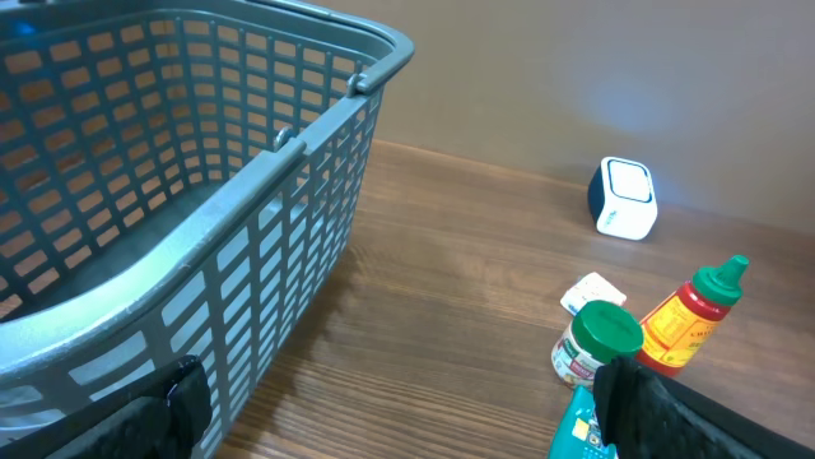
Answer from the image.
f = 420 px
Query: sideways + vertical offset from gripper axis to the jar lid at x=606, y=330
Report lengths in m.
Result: 0.201 meters right, 0.202 meters down
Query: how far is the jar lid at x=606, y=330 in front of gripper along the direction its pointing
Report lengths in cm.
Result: about 26.0 centimeters
